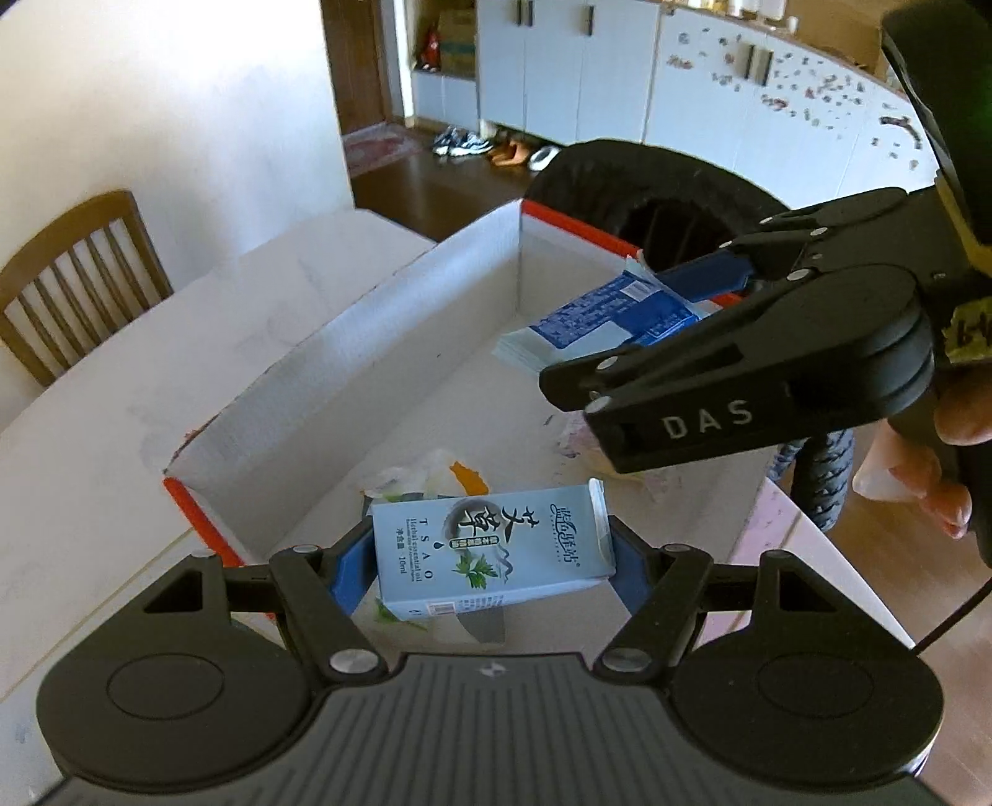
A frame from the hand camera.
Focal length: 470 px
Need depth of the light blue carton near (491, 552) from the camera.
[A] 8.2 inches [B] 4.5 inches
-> B
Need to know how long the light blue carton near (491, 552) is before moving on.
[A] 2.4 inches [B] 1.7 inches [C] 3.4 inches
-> A
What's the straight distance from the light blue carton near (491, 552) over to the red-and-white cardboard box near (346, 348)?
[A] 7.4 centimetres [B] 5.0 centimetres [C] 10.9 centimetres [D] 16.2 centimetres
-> D
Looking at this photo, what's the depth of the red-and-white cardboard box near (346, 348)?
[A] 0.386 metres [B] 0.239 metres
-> B
